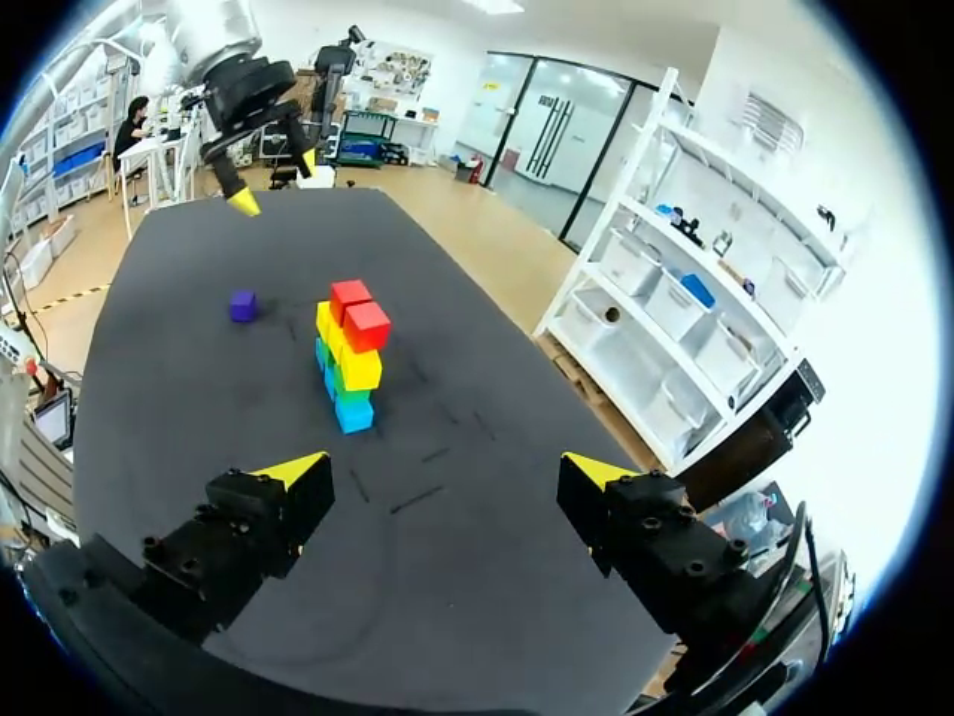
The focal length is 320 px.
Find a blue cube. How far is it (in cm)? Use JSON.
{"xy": [355, 416], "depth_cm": 29.0}
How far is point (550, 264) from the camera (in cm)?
271.8
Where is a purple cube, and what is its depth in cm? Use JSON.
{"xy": [243, 299], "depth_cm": 33.5}
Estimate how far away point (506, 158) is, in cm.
345.4
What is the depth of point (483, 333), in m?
0.49
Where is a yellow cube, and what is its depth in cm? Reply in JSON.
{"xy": [359, 366], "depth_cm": 26.3}
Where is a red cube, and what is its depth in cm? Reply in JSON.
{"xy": [365, 321], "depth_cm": 25.4}
